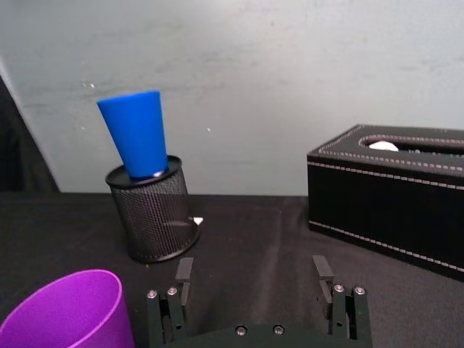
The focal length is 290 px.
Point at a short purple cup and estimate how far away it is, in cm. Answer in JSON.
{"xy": [69, 308], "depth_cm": 19.1}
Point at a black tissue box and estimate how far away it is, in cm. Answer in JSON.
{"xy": [391, 196], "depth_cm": 24.8}
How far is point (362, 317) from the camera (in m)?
0.126
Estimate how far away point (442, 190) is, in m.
0.217
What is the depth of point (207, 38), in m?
0.619
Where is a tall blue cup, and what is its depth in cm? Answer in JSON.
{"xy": [138, 133], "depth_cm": 27.7}
